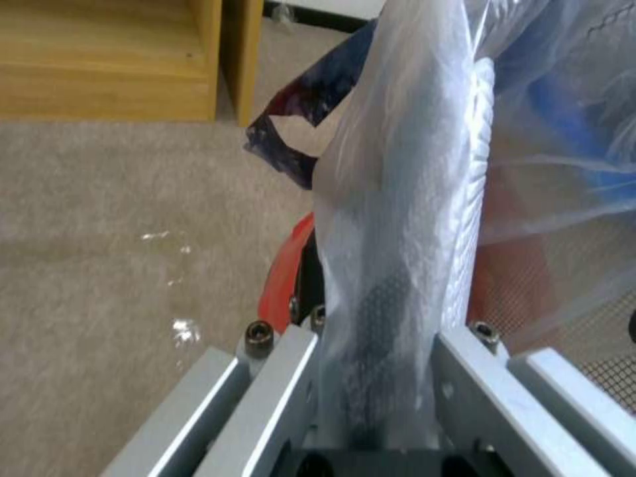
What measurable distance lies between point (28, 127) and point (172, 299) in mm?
403

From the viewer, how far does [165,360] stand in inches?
18.96

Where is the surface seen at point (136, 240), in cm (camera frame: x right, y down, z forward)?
(-32.0, 0.3, 56.7)

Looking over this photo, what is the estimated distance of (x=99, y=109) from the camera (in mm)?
678

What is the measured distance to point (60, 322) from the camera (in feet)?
1.518

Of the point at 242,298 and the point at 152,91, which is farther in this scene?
the point at 152,91

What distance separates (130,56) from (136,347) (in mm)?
475

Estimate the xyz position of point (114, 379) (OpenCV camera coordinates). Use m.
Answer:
(-0.284, 0.149, 0.447)

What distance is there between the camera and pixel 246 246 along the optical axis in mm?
638

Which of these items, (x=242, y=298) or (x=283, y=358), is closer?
(x=283, y=358)

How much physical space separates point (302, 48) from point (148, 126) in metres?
0.637

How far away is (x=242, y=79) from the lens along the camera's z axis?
0.756 metres

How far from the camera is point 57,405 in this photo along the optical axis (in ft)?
1.355

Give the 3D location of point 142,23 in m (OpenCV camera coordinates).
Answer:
(-0.415, -0.380, 0.758)

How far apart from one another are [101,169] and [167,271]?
224 mm

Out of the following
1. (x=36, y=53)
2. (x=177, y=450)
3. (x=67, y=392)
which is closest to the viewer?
(x=177, y=450)

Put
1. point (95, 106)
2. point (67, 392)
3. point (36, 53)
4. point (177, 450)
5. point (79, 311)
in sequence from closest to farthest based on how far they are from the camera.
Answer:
point (177, 450)
point (67, 392)
point (79, 311)
point (36, 53)
point (95, 106)

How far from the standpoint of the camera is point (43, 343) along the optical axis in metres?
0.442

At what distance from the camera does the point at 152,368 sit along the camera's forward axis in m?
0.469

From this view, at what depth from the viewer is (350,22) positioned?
1.325 m

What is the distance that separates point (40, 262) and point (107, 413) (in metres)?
0.223

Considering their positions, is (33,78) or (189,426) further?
(33,78)

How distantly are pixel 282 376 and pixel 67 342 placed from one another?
0.520m
